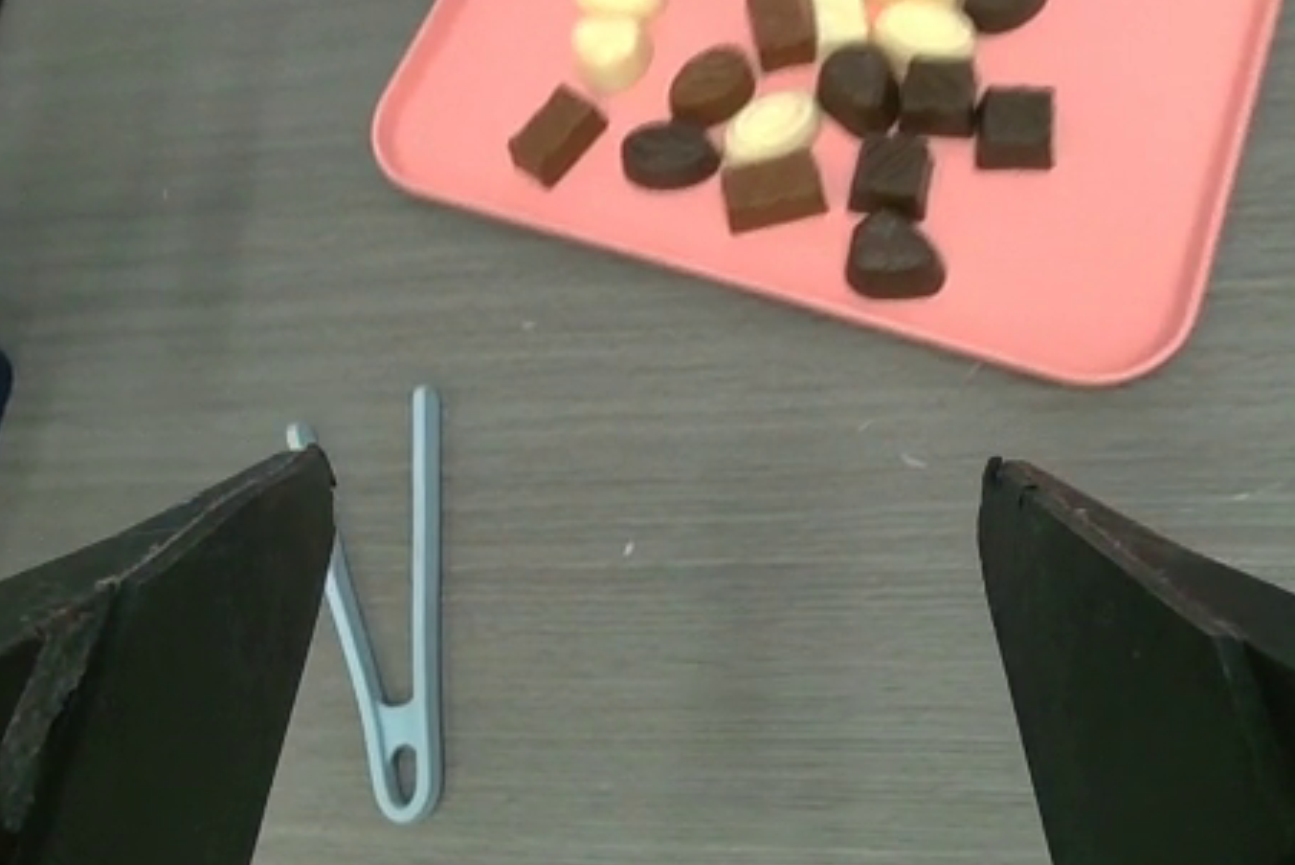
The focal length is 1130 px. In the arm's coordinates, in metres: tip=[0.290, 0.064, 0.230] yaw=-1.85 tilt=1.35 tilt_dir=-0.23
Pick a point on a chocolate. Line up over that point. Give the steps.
Chocolate: at (564, 127)
Going straight down, the gripper lands at: (800, 724)
Error right in the image ≈ -0.074 m
Error up in the image ≈ 0.209 m
Image right, in the arm's axes = (cos(yaw), sin(yaw)) = (cos(-1.85), sin(-1.85)) = (-0.276, -0.961)
Image up, in the arm's axes = (-sin(yaw), cos(yaw)) = (0.961, -0.276)
Move = error right · image right + error up · image up = -0.074 · (-0.276, -0.961) + 0.209 · (0.961, -0.276) = (0.221, 0.013) m
Goal = tip + move = (0.290, 0.064) + (0.221, 0.013) = (0.511, 0.077) m
Length of the move = √(0.221² + 0.013²) = 0.221 m
Lined up before moving (within 0.02 m)? 0.221 ≥ 0.02, so no
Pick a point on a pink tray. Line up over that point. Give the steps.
Pink tray: at (1081, 262)
Going straight down, the gripper lands at: (800, 724)
Error right in the image ≈ 0.100 m
Error up in the image ≈ 0.143 m
Image right, in the arm's axes = (cos(yaw), sin(yaw)) = (cos(-1.85), sin(-1.85)) = (-0.276, -0.961)
Image up, in the arm's axes = (-sin(yaw), cos(yaw)) = (0.961, -0.276)
Move = error right · image right + error up · image up = 0.100 · (-0.276, -0.961) + 0.143 · (0.961, -0.276) = (0.110, -0.136) m
Goal = tip + move = (0.290, 0.064) + (0.110, -0.136) = (0.400, -0.072) m
Length of the move = √(0.110² + (-0.136)²) = 0.175 m
Lined up before moving (within 0.02 m)? 0.175 ≥ 0.02, so no
